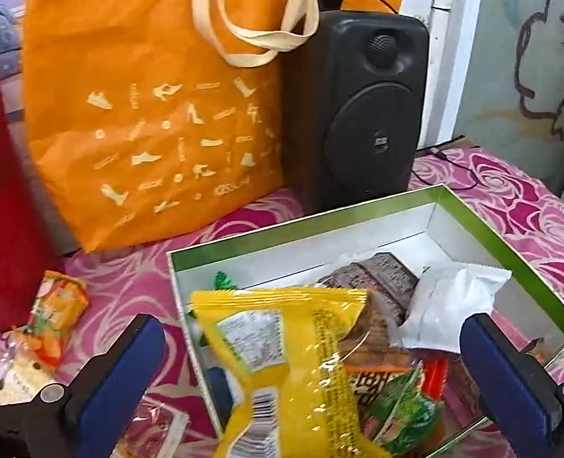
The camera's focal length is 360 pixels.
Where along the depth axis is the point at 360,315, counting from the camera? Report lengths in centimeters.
approximately 21.6 centimeters
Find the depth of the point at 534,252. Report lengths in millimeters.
approximately 364 millimeters
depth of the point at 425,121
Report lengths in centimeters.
approximately 53.7 centimeters
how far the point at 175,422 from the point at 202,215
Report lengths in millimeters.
approximately 214 millimeters
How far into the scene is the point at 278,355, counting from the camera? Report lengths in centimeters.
approximately 15.9 centimeters
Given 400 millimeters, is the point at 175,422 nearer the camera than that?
yes
